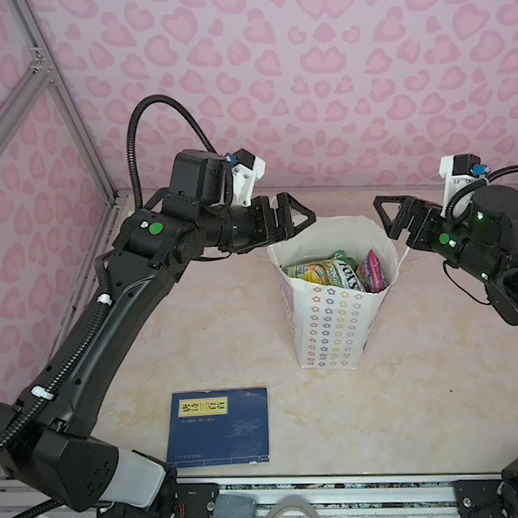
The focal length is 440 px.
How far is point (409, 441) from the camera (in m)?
0.820
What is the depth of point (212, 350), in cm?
93.5
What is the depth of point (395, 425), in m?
0.837
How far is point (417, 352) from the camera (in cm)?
93.2
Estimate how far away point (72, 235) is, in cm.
108.6
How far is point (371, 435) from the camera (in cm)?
82.4
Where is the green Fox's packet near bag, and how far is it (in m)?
(330, 270), 0.843 m
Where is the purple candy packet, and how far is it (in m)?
(371, 277), 0.795 m
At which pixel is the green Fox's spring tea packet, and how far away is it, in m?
(342, 269), 0.842 m
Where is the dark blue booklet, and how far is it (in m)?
(232, 423), 0.827 m
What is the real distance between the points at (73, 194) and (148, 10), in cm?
48.3
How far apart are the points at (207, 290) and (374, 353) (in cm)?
40.3
